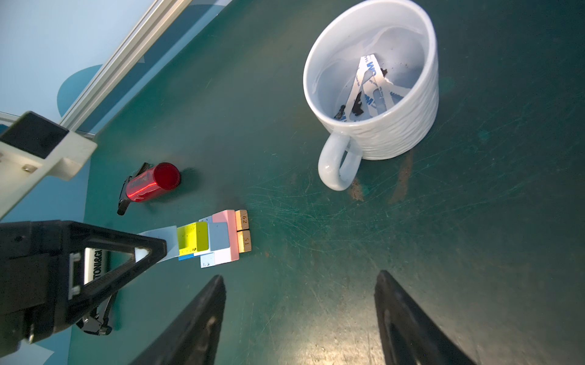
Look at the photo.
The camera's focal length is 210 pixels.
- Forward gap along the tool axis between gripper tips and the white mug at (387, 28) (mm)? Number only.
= 134
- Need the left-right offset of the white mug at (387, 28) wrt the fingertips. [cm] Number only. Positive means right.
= 7.8
